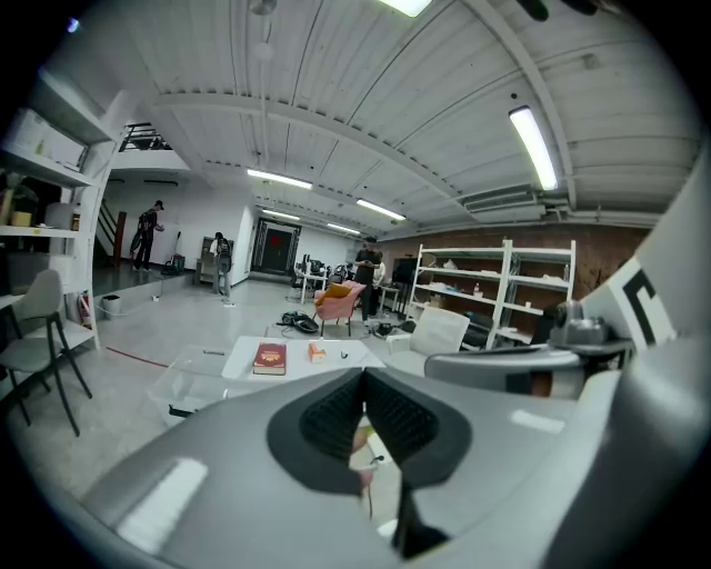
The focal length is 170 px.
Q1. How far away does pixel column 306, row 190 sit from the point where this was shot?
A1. 354.8 cm

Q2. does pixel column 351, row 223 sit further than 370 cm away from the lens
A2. yes

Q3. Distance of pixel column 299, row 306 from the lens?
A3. 382.2 cm

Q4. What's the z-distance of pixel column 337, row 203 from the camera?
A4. 451.9 cm

